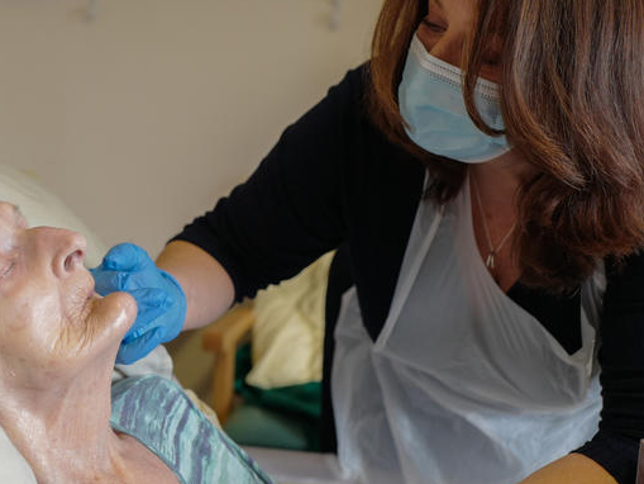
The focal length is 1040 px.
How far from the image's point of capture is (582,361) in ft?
4.84

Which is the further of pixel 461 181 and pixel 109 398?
pixel 461 181

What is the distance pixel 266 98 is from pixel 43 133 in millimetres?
694

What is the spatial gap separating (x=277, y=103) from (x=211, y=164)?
0.87 feet

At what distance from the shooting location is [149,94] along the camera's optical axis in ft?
10.0

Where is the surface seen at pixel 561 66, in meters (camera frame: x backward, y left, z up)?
(-1.18, -0.26, 0.19)

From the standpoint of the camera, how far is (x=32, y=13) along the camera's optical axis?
3.05 m

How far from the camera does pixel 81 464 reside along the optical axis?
1094 mm

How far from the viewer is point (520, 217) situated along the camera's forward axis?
136 cm

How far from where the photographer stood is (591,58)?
46.4 inches

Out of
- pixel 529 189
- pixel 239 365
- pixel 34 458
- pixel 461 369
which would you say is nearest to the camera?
pixel 34 458

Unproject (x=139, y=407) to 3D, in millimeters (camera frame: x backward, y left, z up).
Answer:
(-1290, 229, -208)

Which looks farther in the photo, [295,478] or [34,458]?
[295,478]

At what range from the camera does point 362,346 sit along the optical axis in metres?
1.78

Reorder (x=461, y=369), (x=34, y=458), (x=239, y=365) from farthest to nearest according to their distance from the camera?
(x=239, y=365) > (x=461, y=369) > (x=34, y=458)

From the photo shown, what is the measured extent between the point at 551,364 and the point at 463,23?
0.53 metres

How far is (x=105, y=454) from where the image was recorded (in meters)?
1.13

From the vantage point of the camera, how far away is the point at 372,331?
168 cm

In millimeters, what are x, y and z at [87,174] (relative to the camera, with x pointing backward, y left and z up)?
(-3119, 711, 206)

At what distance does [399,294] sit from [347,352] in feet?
0.88

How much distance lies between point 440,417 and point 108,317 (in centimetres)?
77

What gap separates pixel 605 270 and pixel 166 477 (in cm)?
58
